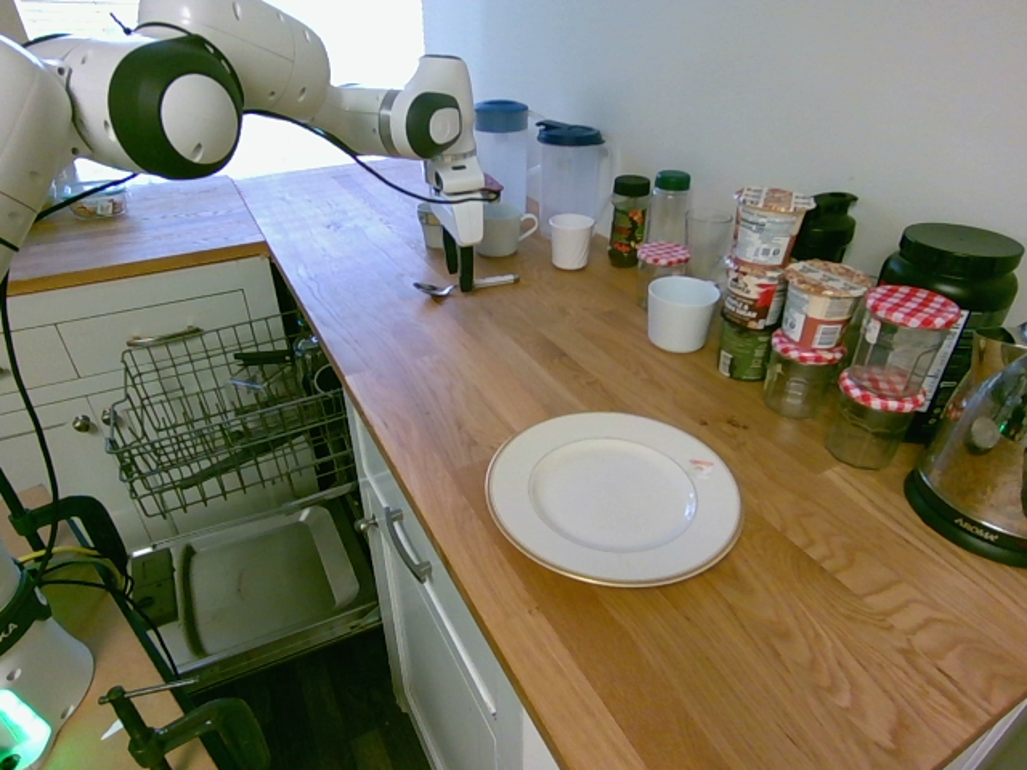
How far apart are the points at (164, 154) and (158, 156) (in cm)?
0.5
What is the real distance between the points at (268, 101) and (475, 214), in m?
0.353
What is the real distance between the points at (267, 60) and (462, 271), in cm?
46.2
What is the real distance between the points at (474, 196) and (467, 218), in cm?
3.4
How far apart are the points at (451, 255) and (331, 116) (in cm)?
31.9
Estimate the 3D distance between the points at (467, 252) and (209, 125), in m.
0.517
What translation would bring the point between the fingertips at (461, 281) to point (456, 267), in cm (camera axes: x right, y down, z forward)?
-1.1, -3.0, 2.7
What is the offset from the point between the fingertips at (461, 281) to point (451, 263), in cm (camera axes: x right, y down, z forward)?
-1.9, -3.5, 2.1
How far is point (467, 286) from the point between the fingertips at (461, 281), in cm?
5.0
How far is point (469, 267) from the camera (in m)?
1.008
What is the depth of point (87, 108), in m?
0.491
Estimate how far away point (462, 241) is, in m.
0.935
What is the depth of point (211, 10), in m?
0.543
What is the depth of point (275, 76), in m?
0.607
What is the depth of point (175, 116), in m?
0.483
